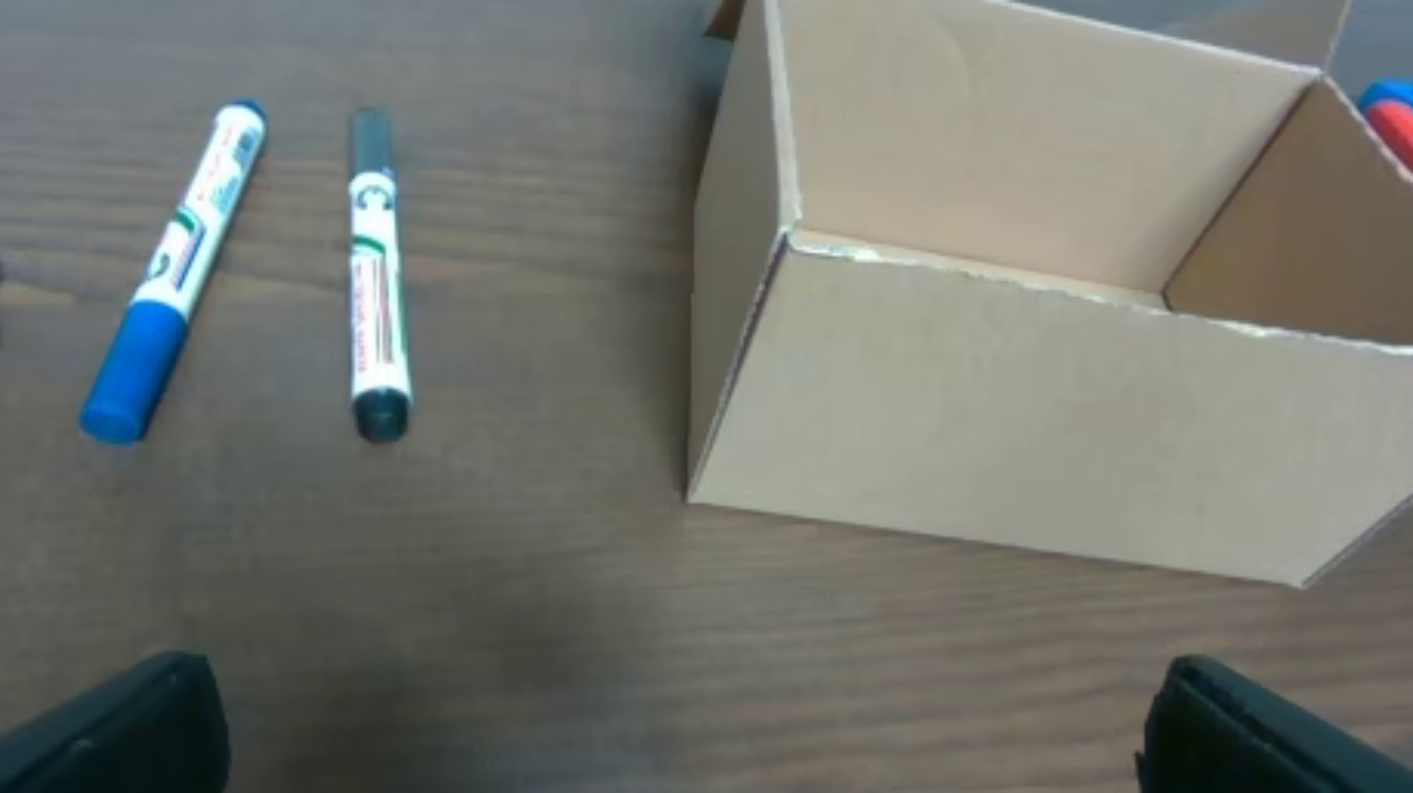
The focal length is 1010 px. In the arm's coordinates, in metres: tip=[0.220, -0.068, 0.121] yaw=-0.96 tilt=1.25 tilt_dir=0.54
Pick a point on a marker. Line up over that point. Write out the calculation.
Marker: pixel (152, 334)
Where the gripper would land: below the image
Offset right in the image ≈ -0.118 m
Offset up in the image ≈ 0.147 m
Image right, in the arm's axes = (cos(yaw), sin(yaw)) = (cos(-0.96), sin(-0.96)) = (0.574, -0.819)
Image up, in the arm's axes = (-sin(yaw), cos(yaw)) = (0.819, 0.574)
Move = offset right × image right + offset up × image up = -0.118 × (0.574, -0.819) + 0.147 × (0.819, 0.574) = (0.053, 0.181) m
New position = tip + move = (0.220, -0.068) + (0.053, 0.181) = (0.273, 0.113) m
Length of the move = √(0.053² + 0.181²) = 0.189 m
Lined up to begin with (within 0.02 m)? 0.189 ≥ 0.02, so no
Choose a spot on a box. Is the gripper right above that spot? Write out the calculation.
Box: pixel (1106, 325)
Where the gripper would land: below the image
Offset right in the image ≈ 0.105 m
Offset up in the image ≈ 0.119 m
Image right, in the arm's axes = (cos(yaw), sin(yaw)) = (cos(-0.96), sin(-0.96)) = (0.574, -0.819)
Image up, in the arm's axes = (-sin(yaw), cos(yaw)) = (0.819, 0.574)
Move = offset right × image right + offset up × image up = 0.105 × (0.574, -0.819) + 0.119 × (0.819, 0.574) = (0.158, -0.018) m
New position = tip + move = (0.220, -0.068) + (0.158, -0.018) = (0.378, -0.086) m
Length of the move = √(0.158² + (-0.018)²) = 0.159 m
Lined up (within 0.02 m)? 0.159 ≥ 0.02, so no
